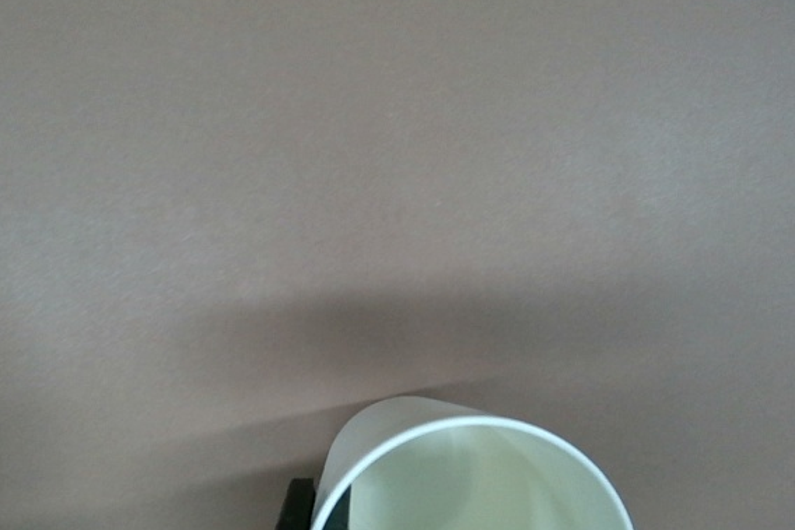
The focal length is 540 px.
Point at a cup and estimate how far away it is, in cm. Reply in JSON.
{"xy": [479, 487], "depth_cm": 19.8}
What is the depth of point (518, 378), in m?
0.205
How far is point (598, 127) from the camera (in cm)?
20.4
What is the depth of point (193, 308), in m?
0.192
